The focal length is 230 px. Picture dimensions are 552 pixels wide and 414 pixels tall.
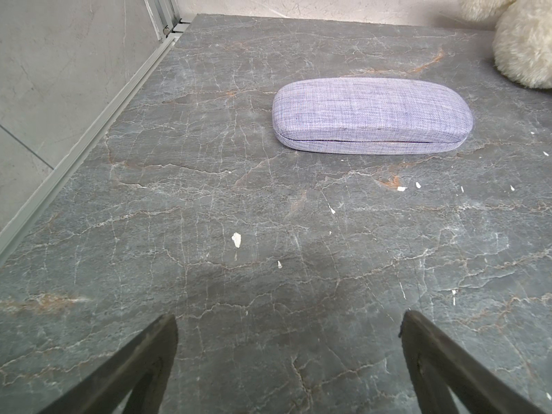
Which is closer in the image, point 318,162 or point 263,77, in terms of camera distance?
point 318,162

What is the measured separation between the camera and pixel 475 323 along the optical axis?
127 mm

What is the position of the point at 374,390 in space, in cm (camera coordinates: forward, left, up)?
(11.6, -5.0, -8.6)

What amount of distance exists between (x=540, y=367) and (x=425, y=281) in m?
0.06

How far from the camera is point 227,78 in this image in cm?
25.4

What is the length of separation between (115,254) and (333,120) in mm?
172

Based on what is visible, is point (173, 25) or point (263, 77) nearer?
point (263, 77)

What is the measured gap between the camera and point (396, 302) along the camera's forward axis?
0.445ft

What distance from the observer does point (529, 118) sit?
0.671ft

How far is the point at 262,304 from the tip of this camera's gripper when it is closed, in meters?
0.04

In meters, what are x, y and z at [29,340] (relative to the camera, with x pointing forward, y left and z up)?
(0.138, 0.135, -0.069)

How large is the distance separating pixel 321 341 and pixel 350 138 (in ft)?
0.42

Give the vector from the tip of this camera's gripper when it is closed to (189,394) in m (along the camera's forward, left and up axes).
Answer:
(0.024, 0.048, -0.040)

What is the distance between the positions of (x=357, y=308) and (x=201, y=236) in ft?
0.36

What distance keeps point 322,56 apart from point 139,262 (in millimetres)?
272

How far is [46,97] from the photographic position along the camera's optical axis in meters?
0.24

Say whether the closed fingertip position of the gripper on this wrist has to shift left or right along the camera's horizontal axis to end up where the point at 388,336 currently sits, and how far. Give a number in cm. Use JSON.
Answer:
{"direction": "right", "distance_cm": 5.7}

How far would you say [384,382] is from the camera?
118mm

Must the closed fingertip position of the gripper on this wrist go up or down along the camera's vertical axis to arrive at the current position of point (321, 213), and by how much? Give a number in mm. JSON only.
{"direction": "up", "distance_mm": 43}

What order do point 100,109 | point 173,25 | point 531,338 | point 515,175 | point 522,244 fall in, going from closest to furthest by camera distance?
point 531,338
point 522,244
point 515,175
point 100,109
point 173,25

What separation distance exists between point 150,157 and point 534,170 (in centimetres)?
31.8

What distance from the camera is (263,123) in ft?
0.71

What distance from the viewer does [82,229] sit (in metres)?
0.17

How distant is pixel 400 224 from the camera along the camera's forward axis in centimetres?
15.9

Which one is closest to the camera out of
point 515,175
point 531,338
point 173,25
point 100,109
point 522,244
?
point 531,338

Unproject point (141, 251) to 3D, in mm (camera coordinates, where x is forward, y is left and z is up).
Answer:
(161, 89, -27)

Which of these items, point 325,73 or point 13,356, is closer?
point 13,356
